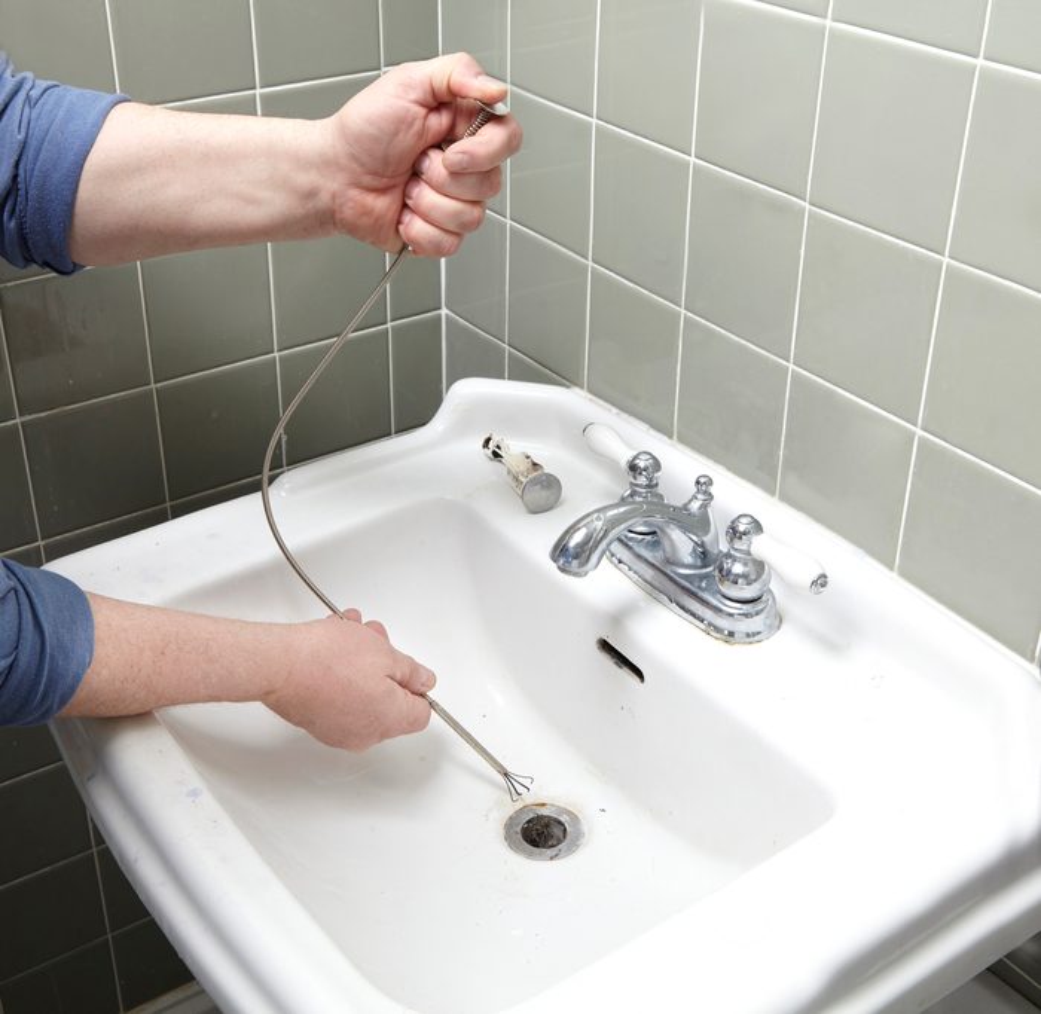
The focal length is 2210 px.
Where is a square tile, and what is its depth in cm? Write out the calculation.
Position in the image: (891, 134)
Edges: (882, 39), (897, 235)
Span in the image = √((897 - 882)² + (235 - 39)²) = 197 px
Physical span ≈ 13.6 cm
Depth = focal length × physical span / span in the image = 2210 × 13.6 / 197 = 152.6 cm
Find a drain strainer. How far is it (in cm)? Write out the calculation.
Position in the image: (543, 831)
Edges: (503, 830), (585, 833)
Span in the image = √((585 - 503)² + (833 - 830)²) = 82 px
Physical span ≈ 6.2 cm
Depth = focal length × physical span / span in the image = 2210 × 6.2 / 82 = 167.1 cm
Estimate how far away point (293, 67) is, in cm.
183.9
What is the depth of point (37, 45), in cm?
170.8
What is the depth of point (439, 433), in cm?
190.6
